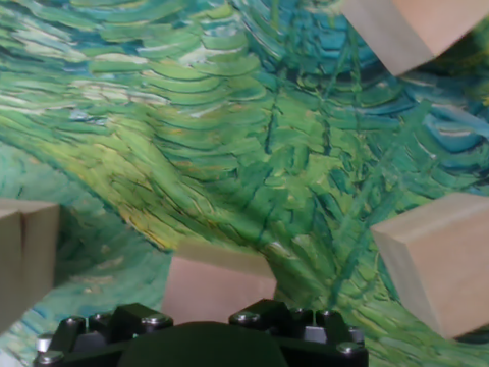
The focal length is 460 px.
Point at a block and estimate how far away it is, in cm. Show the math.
Pixel: (453, 248)
Endpoints: (434, 201), (485, 324)
Span in the image = √((485 − 434)² + (324 − 201)²) = 133 px
Actual span ≈ 7.7 cm
Distance = focal length × actual span / span in the image = 460 × 7.7 / 133 = 26.6 cm
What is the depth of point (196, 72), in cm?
29.9
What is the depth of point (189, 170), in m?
0.302
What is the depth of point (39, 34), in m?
0.300
